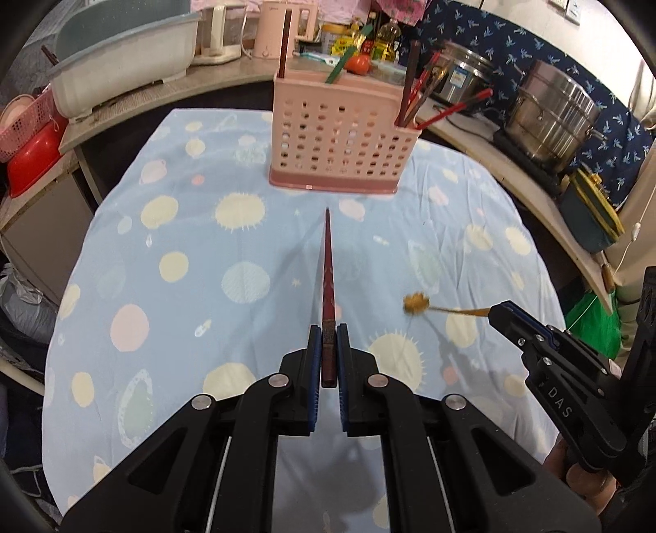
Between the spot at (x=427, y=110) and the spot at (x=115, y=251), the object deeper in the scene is the spot at (x=427, y=110).
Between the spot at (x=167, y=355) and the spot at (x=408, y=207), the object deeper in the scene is the spot at (x=408, y=207).
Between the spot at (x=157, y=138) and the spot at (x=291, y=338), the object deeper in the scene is the spot at (x=157, y=138).
